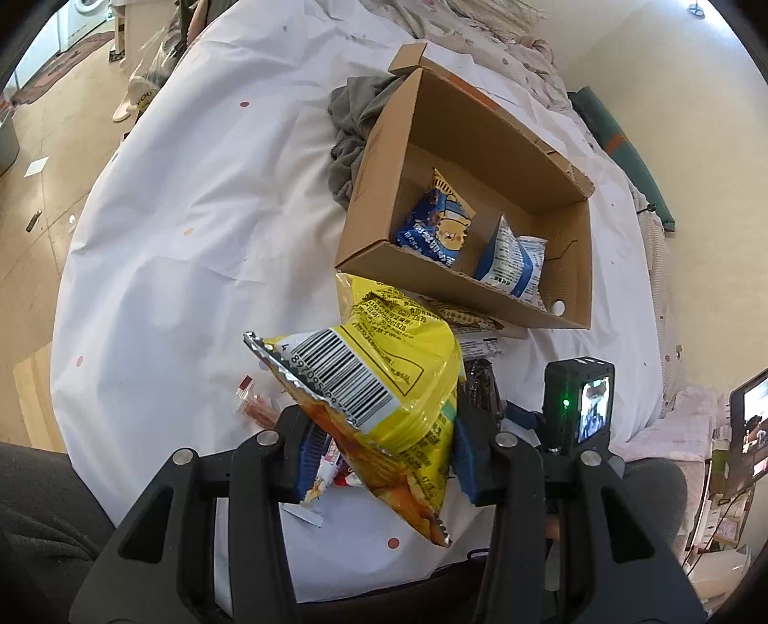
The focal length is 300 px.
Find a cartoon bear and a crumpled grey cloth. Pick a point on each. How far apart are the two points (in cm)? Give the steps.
Cartoon bear: at (439, 223), depth ≈ 28.1 cm
Crumpled grey cloth: at (355, 125), depth ≈ 28.2 cm
Difference across the image ≈ 14.7 cm
Depth difference = 28.2 - 28.1 = 0.1 cm
Straight-line distance = √(difference across the image² + depth difference²) = √(14.7² + 0.1²) = 14.7 cm
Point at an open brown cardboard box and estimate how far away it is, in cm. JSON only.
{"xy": [567, 307], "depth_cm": 31.8}
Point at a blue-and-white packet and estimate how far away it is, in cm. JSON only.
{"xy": [511, 257], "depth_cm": 29.3}
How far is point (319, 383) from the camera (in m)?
0.08
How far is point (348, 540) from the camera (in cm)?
17.8
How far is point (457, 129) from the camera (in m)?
0.26
